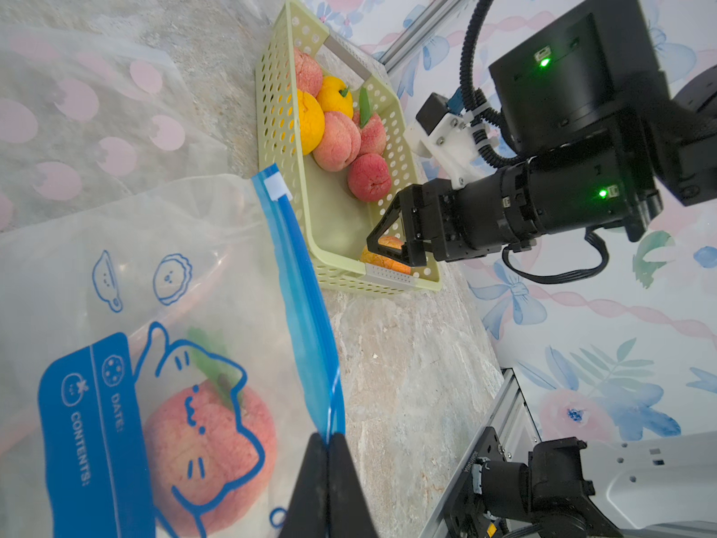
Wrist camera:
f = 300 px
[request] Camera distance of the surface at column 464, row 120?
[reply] Roughly 261 millimeters.
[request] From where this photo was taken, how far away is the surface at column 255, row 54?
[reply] 376 millimeters or so.
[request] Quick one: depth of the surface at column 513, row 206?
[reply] About 239 millimeters.
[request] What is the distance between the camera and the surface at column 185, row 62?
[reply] 290 millimeters.
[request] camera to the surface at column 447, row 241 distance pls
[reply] I'd say 261 millimeters.
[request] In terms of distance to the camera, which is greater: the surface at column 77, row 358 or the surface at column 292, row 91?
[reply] The farther one is the surface at column 292, row 91.
